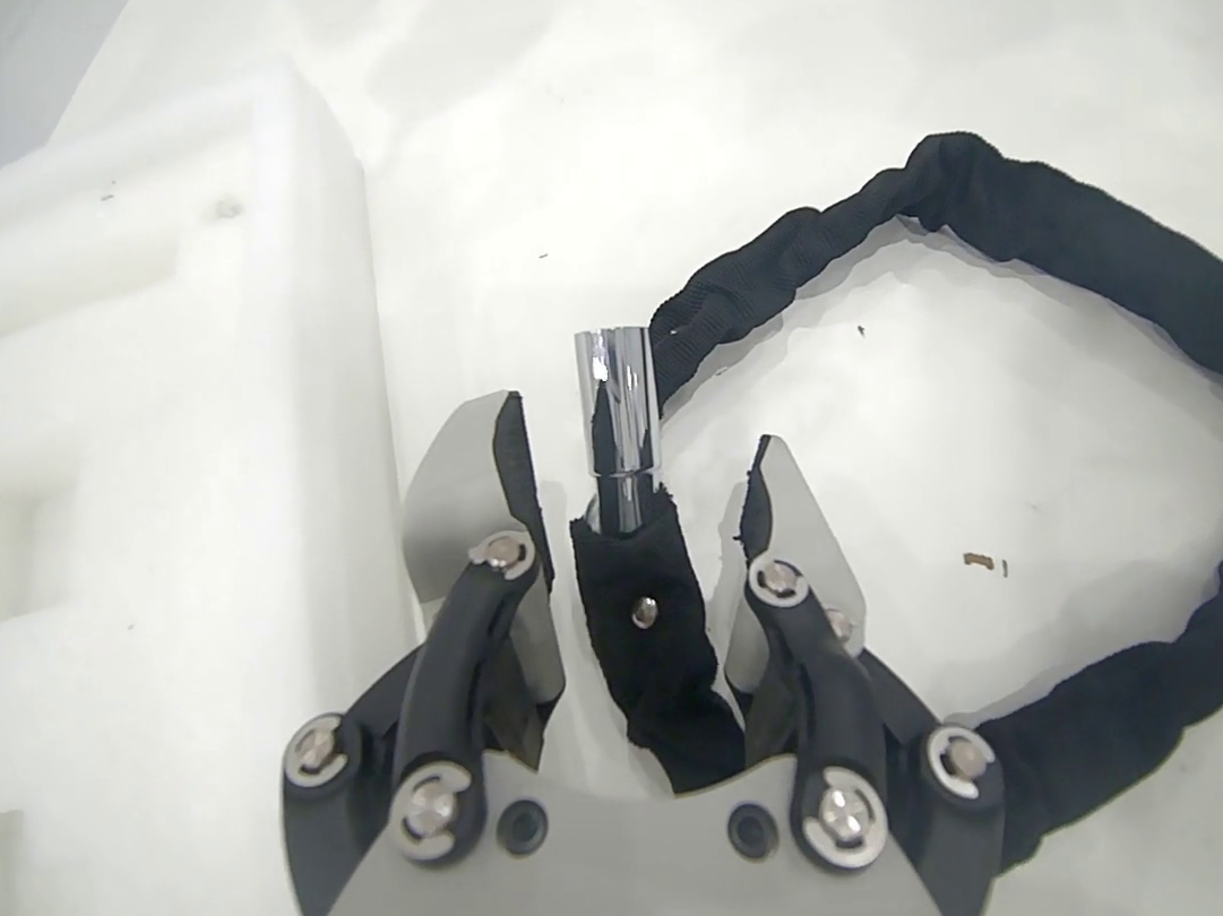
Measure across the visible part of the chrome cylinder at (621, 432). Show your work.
Real size ≈ 4.6 cm
Edge pixels: (614, 327), (629, 532)
Size in pixels = √((629 - 614)² + (532 - 327)²) = 206 px
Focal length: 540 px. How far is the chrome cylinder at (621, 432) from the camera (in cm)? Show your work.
Distance = focal length · real size / size in pixels = 540 · 4.6 / 206 = 12.1 cm
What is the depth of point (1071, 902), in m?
0.116
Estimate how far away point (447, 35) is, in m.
0.244
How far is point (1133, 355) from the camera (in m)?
0.163
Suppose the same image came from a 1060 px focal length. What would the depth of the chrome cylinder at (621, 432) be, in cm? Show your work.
Distance = focal length · real size / size in pixels = 1060 · 4.6 / 206 = 23.7 cm
